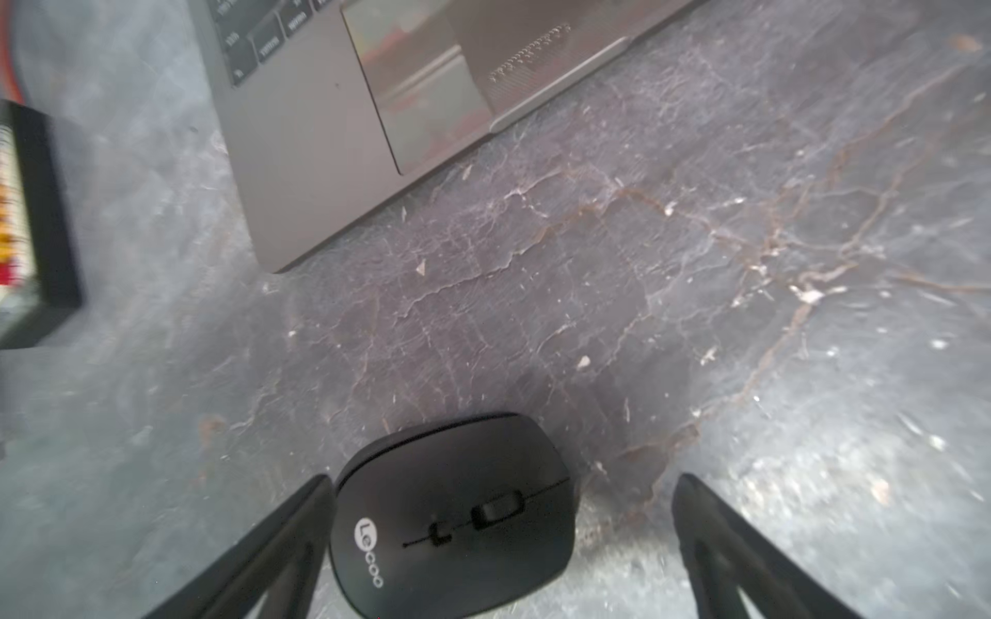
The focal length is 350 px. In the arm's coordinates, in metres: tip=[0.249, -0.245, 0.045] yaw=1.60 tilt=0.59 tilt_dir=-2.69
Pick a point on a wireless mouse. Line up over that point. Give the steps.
Wireless mouse: at (456, 519)
Spot straight below the gripper: (515, 469)
Gap right in the picture ≈ -0.018 m
Gap up in the picture ≈ -0.013 m
Picture right, in the arm's axes = (cos(yaw), sin(yaw)) = (cos(1.60), sin(1.60)) = (-0.029, 1.000)
Picture up, in the arm's axes = (-sin(yaw), cos(yaw)) = (-1.000, -0.029)
Move = gap right * picture right + gap up * picture up = -0.018 * (-0.029, 1.000) + (-0.013) * (-1.000, -0.029) = (0.014, -0.018) m
Target = tip + move = (0.249, -0.245) + (0.014, -0.018) = (0.263, -0.263) m
Distance to move = sqrt(0.014^2 + (-0.018)^2) = 0.023 m
Already lined up (within 0.02 m)? 0.023 >= 0.02, so no
